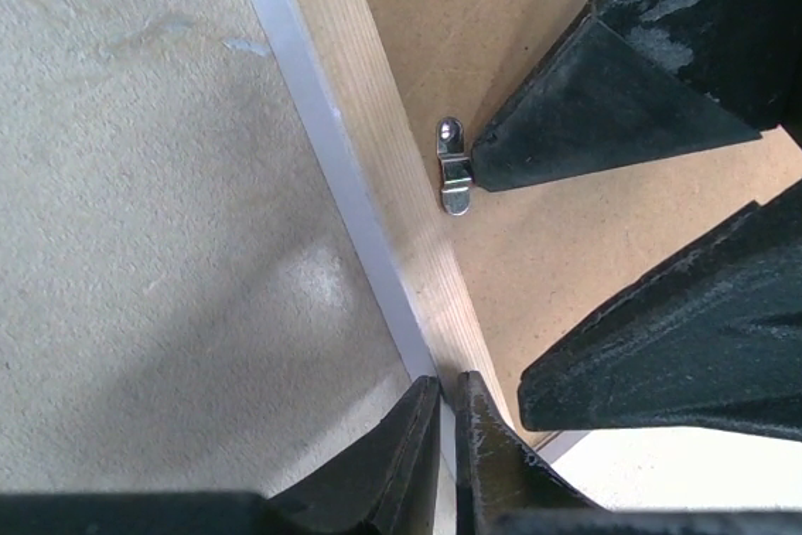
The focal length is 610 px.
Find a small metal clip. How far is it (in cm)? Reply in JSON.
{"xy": [449, 132], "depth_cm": 14.3}
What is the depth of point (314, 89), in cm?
12.0
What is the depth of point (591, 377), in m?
0.090
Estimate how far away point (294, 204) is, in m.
0.137
